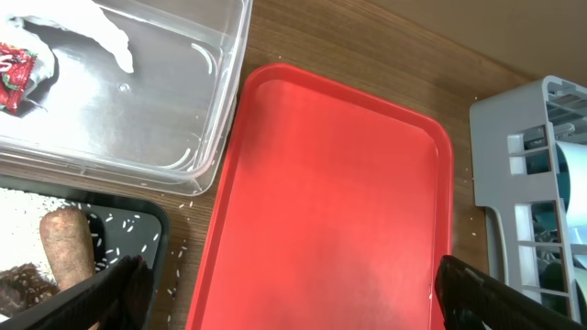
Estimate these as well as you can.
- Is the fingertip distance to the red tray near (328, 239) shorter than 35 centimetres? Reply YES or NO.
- YES.
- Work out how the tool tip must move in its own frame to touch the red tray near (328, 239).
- 4.0 centimetres right, then 15.3 centimetres down, then 19.8 centimetres forward.
